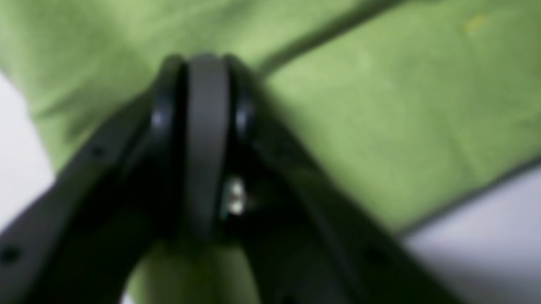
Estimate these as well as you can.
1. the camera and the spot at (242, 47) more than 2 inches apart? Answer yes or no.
Yes
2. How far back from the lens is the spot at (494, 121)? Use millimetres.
133
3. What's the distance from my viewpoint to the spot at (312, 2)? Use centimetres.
12.2
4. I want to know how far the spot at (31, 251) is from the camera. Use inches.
2.3
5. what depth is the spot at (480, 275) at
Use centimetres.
15.7
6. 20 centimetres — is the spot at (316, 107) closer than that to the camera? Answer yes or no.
Yes
